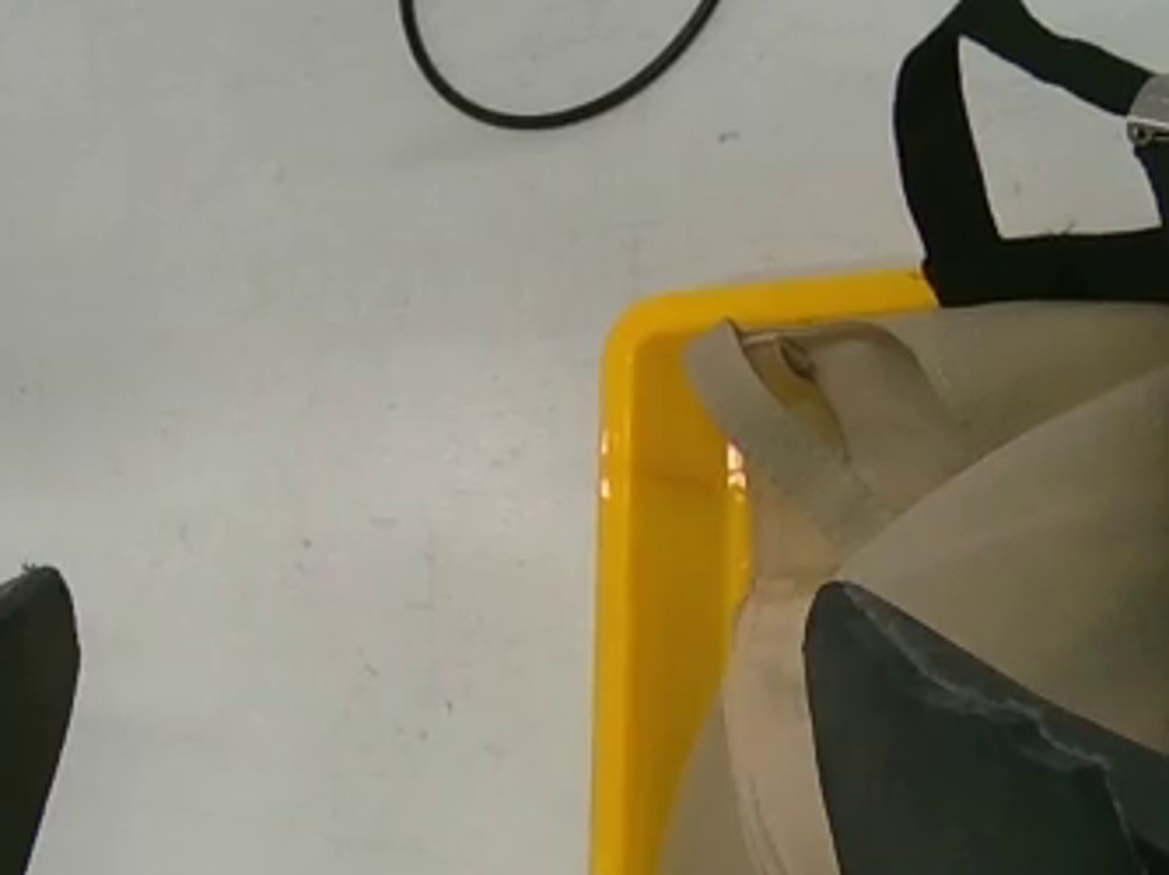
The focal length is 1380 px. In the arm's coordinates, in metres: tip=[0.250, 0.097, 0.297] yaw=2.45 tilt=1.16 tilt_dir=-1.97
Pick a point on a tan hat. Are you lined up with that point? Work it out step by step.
Tan hat: at (995, 463)
Spot straight below the gripper: (1028, 676)
Error right in the picture ≈ 0.026 m (as if seen from straight overhead; perspective puts the point's pixel left of the landing spot)
Error up in the picture ≈ 0.037 m
Picture right, in the arm's axes = (cos(yaw), sin(yaw)) = (cos(2.45), sin(2.45)) = (-0.770, 0.638)
Picture up, in the arm's axes = (-sin(yaw), cos(yaw)) = (-0.638, -0.770)
Move = error right × picture right + error up × picture up = 0.026 × (-0.770, 0.638) + 0.037 × (-0.638, -0.770) = (-0.044, -0.012) m
Target = tip + move = (0.250, 0.097) + (-0.044, -0.012) = (0.206, 0.085) m
Length of the move = √((-0.044)² + (-0.012)²) = 0.046 m
Lined up (within 0.02 m)? 0.046 ≥ 0.02, so no
